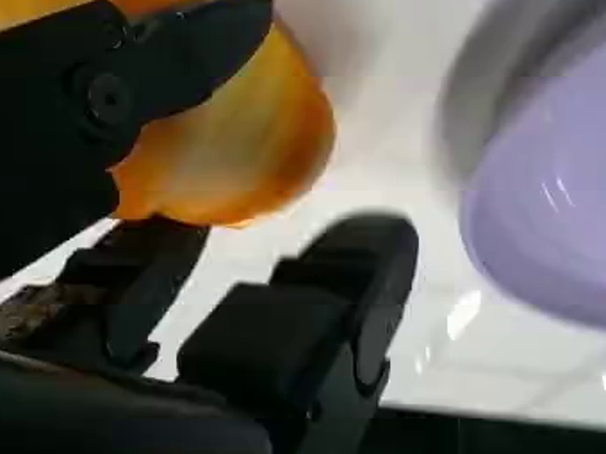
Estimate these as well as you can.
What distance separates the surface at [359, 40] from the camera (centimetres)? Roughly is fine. 18 centimetres.
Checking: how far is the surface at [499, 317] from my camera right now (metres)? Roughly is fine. 0.32 metres.
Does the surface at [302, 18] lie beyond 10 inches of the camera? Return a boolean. False
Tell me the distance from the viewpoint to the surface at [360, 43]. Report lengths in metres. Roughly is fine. 0.18 metres.
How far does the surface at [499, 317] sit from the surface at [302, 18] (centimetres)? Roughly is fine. 20 centimetres.
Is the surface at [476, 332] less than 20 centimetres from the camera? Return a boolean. False
